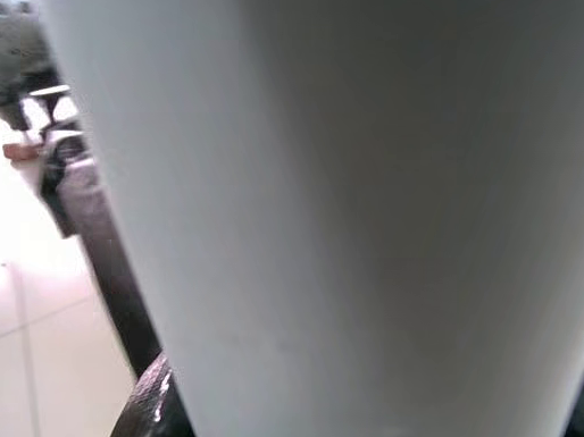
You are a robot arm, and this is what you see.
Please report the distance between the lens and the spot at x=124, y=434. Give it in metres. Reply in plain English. The spot at x=124, y=434 has a depth from the camera of 0.062 m.
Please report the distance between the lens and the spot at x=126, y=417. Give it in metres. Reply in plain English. The spot at x=126, y=417 has a depth from the camera of 0.064 m.
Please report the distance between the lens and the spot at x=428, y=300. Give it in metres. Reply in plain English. The spot at x=428, y=300 has a depth from the camera of 0.052 m.
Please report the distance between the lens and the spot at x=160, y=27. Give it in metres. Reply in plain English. The spot at x=160, y=27 has a depth from the camera of 0.045 m.
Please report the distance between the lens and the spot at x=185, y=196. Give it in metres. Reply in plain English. The spot at x=185, y=196 has a depth from the camera of 0.052 m.
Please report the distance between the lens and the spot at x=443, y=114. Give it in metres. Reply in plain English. The spot at x=443, y=114 has a depth from the camera of 0.044 m.
